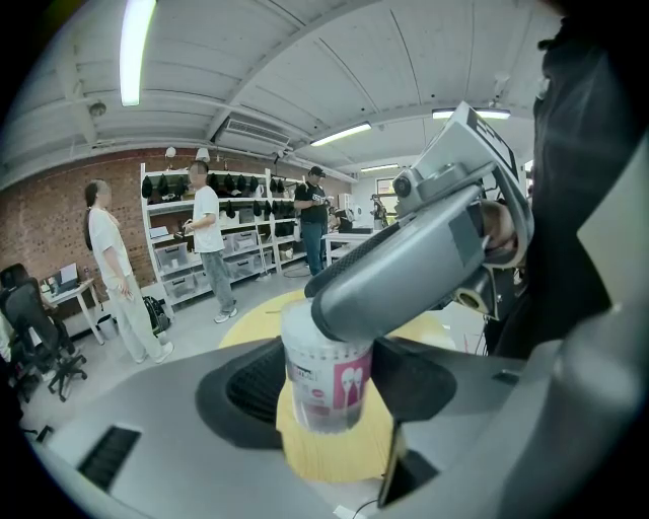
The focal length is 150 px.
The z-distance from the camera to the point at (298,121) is 2.24 m.
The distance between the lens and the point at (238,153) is 2.49 m.
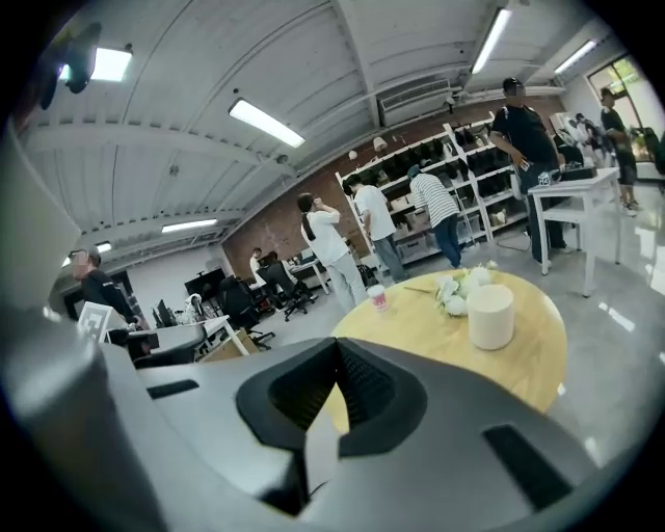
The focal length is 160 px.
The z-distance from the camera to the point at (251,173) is 2.46 m.
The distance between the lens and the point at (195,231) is 3.20 m.
